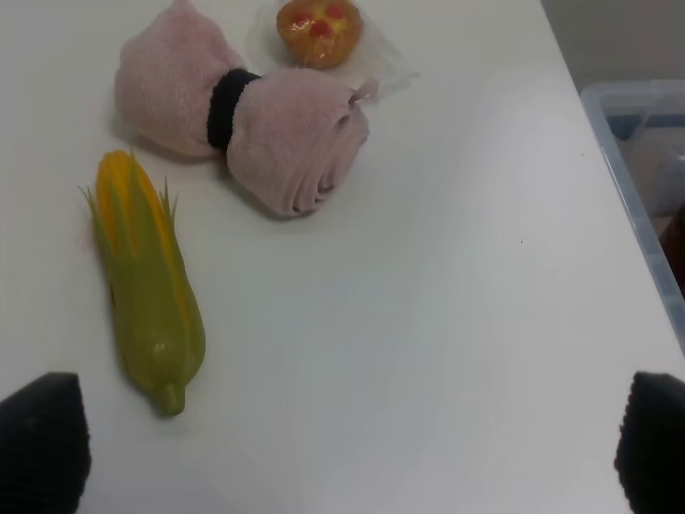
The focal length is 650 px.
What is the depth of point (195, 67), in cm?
44.6
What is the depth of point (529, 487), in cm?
36.9
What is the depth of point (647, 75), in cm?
62.9
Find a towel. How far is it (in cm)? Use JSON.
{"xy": [247, 119], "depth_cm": 43.3}
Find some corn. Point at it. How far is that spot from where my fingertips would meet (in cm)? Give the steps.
Where the fingertips would meet: at (358, 419), depth ≈ 12.0 cm
Corn: at (145, 281), depth ≈ 38.8 cm
Ahead = object depth - fingertip depth = 38.8 - 12.0 = 26.8 cm
Right of the fingertips ≈ -12.1 cm
Down from the fingertips ≈ -1.6 cm
Distance = sqrt(ahead^2 + right^2 + down^2) = sqrt(26.8^2 + (-12.1)^2 + (-1.6)^2) = 29.4 cm
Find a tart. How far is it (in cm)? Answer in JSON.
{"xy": [319, 30], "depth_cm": 53.4}
